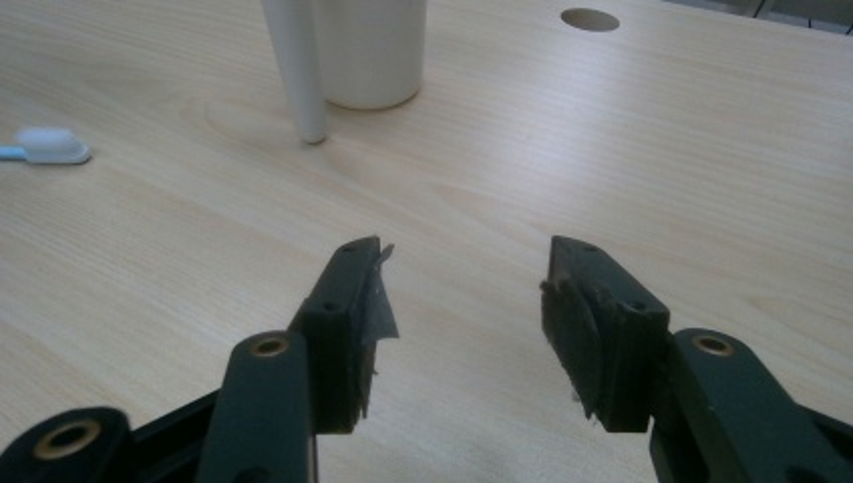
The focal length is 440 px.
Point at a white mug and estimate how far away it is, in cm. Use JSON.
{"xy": [347, 43], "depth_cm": 23.0}
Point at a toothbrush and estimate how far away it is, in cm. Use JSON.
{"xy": [49, 145], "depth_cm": 22.0}
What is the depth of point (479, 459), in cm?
13.8
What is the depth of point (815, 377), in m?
0.160
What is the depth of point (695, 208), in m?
0.219
